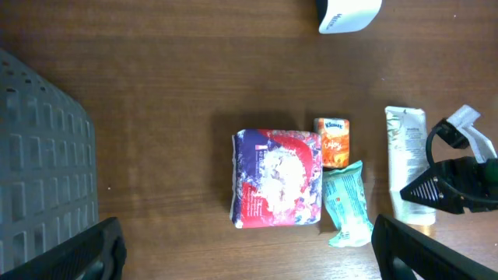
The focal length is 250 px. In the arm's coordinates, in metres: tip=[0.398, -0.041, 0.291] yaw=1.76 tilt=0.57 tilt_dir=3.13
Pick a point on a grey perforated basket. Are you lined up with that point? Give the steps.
Grey perforated basket: at (49, 207)
Going straight down, the gripper lands at: (224, 182)
Gap right in the picture ≈ -0.167 m
Gap up in the picture ≈ -0.015 m
Picture right, in the arm's axes = (cos(yaw), sin(yaw)) = (cos(1.76), sin(1.76)) = (-0.188, 0.982)
Picture up, in the arm's axes = (-sin(yaw), cos(yaw)) = (-0.982, -0.188)
Move = gap right · picture right + gap up · picture up = -0.167 · (-0.188, 0.982) + (-0.015) · (-0.982, -0.188) = (0.046, -0.161) m
Target = tip + move = (0.398, -0.041) + (0.046, -0.161) = (0.444, -0.202) m
Distance to move = √(0.046² + (-0.161)²) = 0.167 m
Lined up (within 0.02 m)? 0.167 ≥ 0.02, so no
